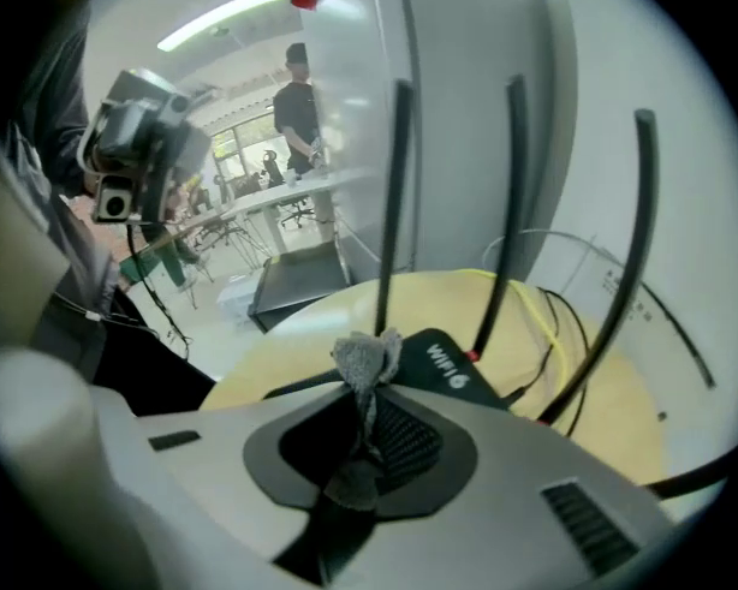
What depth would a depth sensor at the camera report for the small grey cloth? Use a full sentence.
The small grey cloth is at a depth of 105mm.
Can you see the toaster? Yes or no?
No.
